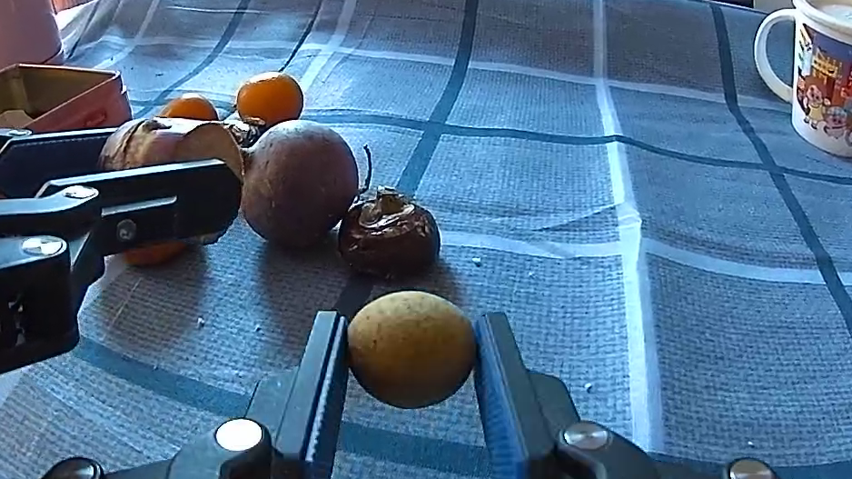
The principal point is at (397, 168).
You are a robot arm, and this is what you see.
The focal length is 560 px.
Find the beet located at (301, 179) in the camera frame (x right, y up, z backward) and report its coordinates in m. -0.038, 0.002, -0.201
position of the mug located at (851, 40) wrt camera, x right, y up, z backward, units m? 0.273, 0.088, -0.253
